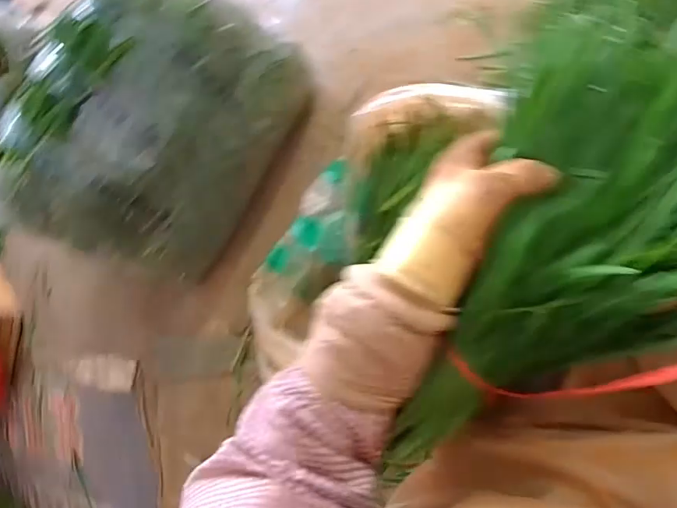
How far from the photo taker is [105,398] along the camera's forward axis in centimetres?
119.8

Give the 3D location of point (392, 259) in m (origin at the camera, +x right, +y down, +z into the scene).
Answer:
(0.034, 0.004, 0.298)

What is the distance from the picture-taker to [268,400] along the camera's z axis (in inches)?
13.34

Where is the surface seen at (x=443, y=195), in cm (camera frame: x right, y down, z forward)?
(6.7, -3.7, 30.0)

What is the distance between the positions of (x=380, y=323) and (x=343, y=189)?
0.600m

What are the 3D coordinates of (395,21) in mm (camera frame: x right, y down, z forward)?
(119, -546, 1025)

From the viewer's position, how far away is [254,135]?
88.4cm

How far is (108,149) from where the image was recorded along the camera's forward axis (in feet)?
2.286

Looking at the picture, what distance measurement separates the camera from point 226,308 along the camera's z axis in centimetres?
102.9

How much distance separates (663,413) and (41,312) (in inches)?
69.35

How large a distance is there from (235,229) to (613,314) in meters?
0.831

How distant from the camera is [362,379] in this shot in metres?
0.305

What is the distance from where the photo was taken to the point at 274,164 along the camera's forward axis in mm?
964

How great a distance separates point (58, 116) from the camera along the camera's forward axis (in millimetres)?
645

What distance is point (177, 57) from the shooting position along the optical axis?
0.716 m
